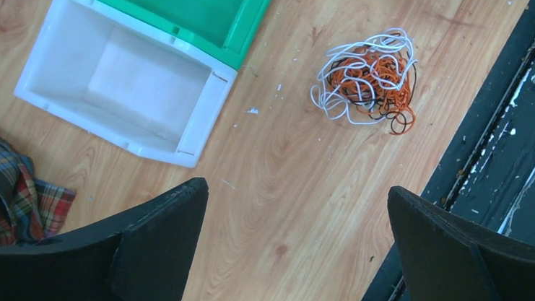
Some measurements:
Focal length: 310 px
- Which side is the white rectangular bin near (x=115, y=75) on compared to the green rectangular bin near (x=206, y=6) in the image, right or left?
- left
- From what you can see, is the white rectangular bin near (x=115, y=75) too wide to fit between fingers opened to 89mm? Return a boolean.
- true
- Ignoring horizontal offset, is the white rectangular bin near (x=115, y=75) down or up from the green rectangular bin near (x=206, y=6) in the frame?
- down
